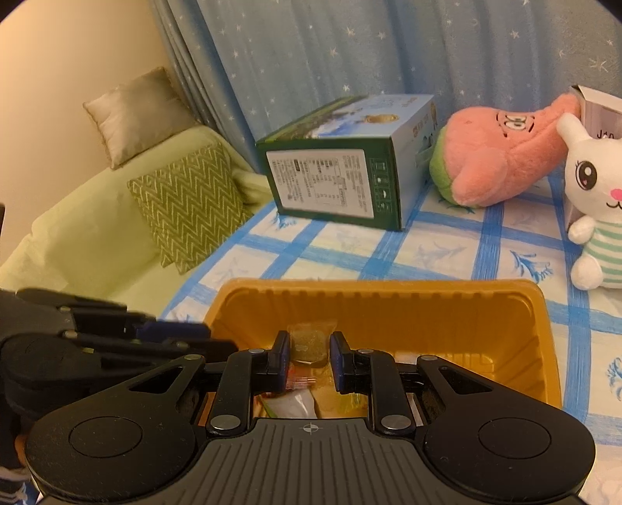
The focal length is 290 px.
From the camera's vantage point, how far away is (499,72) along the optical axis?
379mm

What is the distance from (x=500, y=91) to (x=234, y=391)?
2.117ft

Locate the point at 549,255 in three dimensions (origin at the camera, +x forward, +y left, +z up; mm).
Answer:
(256, -281, 15)

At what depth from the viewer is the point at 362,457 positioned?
0.047 metres

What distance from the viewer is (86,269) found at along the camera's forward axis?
0.904 meters

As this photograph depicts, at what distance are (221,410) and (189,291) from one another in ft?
1.141

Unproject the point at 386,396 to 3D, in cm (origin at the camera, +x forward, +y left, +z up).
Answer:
(6.8, -1.9, -3.3)

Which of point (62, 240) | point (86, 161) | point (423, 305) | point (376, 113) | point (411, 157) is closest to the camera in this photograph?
point (423, 305)

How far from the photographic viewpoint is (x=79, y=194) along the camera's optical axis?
0.863 metres

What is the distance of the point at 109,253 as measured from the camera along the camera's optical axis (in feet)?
3.132

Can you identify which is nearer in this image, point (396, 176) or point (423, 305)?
point (423, 305)

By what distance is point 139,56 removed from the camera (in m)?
0.960

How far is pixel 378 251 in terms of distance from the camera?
341mm

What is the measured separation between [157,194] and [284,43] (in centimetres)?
67.0

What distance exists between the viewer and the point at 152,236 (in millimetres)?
1055

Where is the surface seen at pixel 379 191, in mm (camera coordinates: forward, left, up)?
(331, -81, 91)

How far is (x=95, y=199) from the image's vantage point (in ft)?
2.880

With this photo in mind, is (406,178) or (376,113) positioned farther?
(376,113)

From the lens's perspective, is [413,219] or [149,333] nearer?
[149,333]

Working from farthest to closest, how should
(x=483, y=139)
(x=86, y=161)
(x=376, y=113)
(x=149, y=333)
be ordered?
(x=86, y=161), (x=376, y=113), (x=483, y=139), (x=149, y=333)

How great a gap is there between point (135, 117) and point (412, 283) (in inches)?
50.07

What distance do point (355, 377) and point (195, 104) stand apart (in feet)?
4.614

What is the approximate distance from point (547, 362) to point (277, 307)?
21.7 cm
